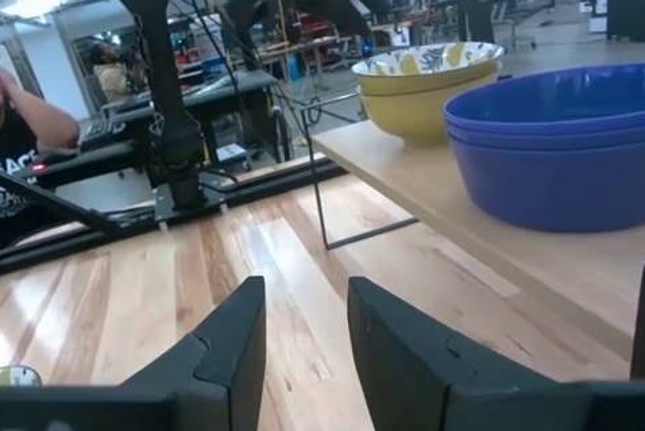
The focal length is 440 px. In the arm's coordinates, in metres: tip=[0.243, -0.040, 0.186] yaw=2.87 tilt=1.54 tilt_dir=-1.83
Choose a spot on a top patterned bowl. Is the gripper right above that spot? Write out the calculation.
Top patterned bowl: pixel (435, 58)
Going straight down, the gripper lands: below the image
Gap right in the image ≈ 0.147 m
Gap up in the image ≈ 0.323 m
Image right, in the arm's axes = (cos(yaw), sin(yaw)) = (cos(2.87), sin(2.87)) = (-0.963, 0.268)
Image up, in the arm's axes = (-sin(yaw), cos(yaw)) = (-0.268, -0.963)
Move = gap right × image right + gap up × image up = 0.147 × (-0.963, 0.268) + 0.323 × (-0.268, -0.963) = (-0.228, -0.272) m
New position = tip + move = (0.243, -0.040) + (-0.228, -0.272) = (0.015, -0.312) m
Length of the move = √((-0.228)² + (-0.272)²) = 0.355 m
Lined up (within 0.02 m)? 0.355 ≥ 0.02, so no
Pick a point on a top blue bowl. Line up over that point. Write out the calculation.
Top blue bowl: pixel (591, 99)
Going straight down, the gripper lands: below the image
Gap right in the image ≈ 0.185 m
Gap up in the image ≈ 0.172 m
Image right, in the arm's axes = (cos(yaw), sin(yaw)) = (cos(2.87), sin(2.87)) = (-0.963, 0.268)
Image up, in the arm's axes = (-sin(yaw), cos(yaw)) = (-0.268, -0.963)
Move = gap right × image right + gap up × image up = 0.185 × (-0.963, 0.268) + 0.172 × (-0.268, -0.963) = (-0.224, -0.116) m
New position = tip + move = (0.243, -0.040) + (-0.224, -0.116) = (0.019, -0.156) m
Length of the move = √((-0.224)² + (-0.116)²) = 0.252 m
Lined up already (within 0.02 m)? 0.252 ≥ 0.02, so no
